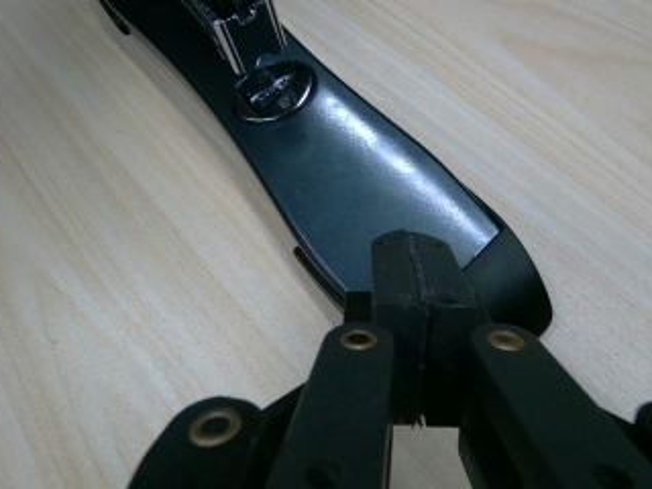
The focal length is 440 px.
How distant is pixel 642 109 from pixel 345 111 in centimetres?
10.0

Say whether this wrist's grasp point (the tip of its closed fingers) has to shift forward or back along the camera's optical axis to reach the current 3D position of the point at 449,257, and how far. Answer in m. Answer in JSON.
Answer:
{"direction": "back", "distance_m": 0.024}

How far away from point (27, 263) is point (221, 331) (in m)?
0.074

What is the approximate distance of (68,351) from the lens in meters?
0.139

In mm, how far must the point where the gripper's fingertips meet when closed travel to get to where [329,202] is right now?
29

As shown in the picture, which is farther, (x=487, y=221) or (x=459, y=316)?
(x=487, y=221)

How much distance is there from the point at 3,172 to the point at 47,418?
95 mm

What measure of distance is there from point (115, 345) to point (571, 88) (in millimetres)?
170

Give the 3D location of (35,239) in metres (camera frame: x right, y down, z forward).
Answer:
(-0.097, -0.002, 0.159)

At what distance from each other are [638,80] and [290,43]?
12.1 cm

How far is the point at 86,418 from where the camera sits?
13.0 centimetres

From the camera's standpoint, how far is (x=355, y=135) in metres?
0.133

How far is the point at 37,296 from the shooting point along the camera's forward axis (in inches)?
5.87

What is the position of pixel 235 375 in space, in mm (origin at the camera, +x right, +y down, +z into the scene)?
(-25, 37, 127)

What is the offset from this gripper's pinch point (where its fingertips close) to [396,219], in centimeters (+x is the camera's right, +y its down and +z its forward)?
(0.0, -1.3, 0.8)

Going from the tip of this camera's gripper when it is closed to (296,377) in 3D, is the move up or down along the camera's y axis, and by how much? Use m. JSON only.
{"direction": "down", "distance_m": 0.030}

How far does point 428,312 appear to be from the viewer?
0.238ft

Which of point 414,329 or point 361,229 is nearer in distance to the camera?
point 414,329

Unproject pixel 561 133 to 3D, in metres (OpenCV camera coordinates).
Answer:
(0.078, -0.037, 0.140)

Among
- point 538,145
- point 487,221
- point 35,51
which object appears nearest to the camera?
point 487,221

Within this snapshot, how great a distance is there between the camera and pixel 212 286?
0.457ft

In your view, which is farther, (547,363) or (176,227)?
(176,227)

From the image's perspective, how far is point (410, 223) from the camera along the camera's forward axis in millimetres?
118

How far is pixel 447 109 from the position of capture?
0.151 metres

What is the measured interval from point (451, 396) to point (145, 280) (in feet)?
0.346

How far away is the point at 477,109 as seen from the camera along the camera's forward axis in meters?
0.149

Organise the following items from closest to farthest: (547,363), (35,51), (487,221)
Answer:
(547,363), (487,221), (35,51)
